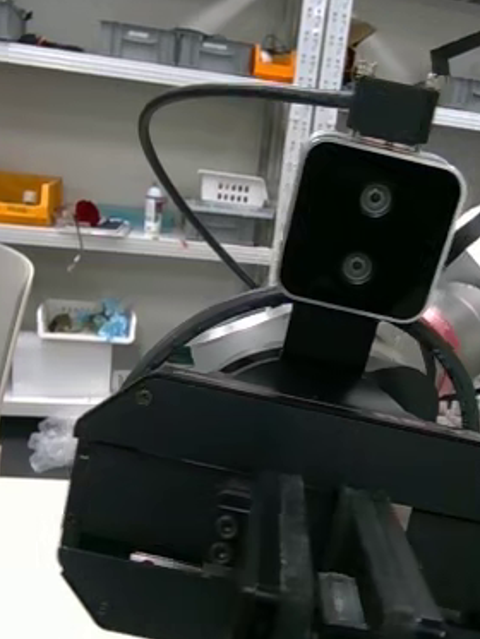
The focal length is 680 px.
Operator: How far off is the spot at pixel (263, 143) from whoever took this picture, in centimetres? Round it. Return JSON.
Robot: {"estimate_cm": 296}
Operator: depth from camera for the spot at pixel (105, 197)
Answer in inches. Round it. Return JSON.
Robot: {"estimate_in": 116}
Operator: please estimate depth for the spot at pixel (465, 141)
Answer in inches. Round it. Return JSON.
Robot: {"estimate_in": 124}
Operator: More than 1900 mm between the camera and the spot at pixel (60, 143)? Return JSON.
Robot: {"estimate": true}
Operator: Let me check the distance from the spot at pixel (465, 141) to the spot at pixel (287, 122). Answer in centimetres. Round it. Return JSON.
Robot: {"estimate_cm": 100}
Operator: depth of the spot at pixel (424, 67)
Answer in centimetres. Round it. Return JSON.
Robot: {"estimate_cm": 298}
